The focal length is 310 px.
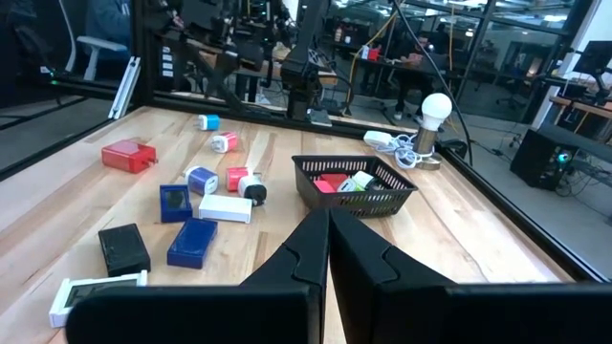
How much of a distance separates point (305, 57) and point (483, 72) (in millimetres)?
4391

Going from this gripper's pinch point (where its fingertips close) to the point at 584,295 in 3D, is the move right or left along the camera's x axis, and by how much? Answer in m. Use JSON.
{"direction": "right", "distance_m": 0.021}

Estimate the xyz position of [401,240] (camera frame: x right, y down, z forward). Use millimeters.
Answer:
(126, 89, 411)

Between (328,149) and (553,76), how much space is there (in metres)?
3.79

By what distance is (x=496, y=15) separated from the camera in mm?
3958

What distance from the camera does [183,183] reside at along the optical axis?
44.4cm

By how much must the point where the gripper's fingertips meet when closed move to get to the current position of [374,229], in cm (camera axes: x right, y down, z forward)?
(8.3, 5.9, 31.4)

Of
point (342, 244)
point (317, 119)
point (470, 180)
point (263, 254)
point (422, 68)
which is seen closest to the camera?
point (342, 244)

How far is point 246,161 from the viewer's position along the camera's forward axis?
55.1 centimetres

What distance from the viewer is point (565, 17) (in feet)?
12.31

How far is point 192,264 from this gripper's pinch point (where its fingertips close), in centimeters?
23.8

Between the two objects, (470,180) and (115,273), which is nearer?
(115,273)

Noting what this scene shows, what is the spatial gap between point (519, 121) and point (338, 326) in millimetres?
4956

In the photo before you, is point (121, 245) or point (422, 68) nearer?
point (121, 245)

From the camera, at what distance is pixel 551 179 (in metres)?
3.04

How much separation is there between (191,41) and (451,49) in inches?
176.26

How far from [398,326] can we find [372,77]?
14.258 feet

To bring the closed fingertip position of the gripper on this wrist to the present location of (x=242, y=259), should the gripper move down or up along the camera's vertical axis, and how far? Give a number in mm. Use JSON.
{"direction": "down", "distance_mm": 73}

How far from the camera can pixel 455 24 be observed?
13.298 ft

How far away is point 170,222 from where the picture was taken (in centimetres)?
36.3

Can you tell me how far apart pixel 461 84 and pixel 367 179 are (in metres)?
4.50

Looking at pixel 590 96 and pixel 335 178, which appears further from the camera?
pixel 590 96

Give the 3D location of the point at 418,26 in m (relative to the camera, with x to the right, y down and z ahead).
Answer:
(1.474, -1.913, 4.036)

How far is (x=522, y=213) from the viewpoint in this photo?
504 millimetres

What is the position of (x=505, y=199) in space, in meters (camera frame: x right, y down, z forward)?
(0.355, 0.047, 0.549)

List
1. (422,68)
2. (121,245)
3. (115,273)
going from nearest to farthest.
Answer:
1. (115,273)
2. (121,245)
3. (422,68)

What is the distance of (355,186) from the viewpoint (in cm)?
44.5
